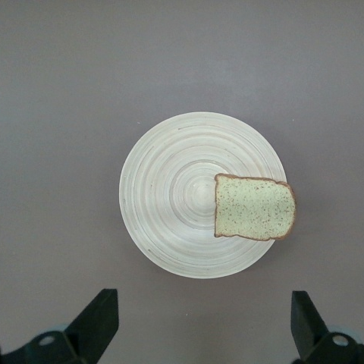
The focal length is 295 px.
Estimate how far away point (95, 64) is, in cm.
51.8
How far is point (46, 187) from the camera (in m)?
0.55
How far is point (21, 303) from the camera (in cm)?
58.8
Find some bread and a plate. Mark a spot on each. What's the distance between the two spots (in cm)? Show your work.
Bread: at (253, 208), depth ≈ 51.2 cm
Plate: at (169, 198), depth ≈ 54.5 cm
Gap across the image ≈ 15.3 cm
Depth gap = 54.5 − 51.2 = 3.3 cm
Total distance = √(gap across the image² + depth gap²) = √(15.3² + 3.3²) = 15.7 cm
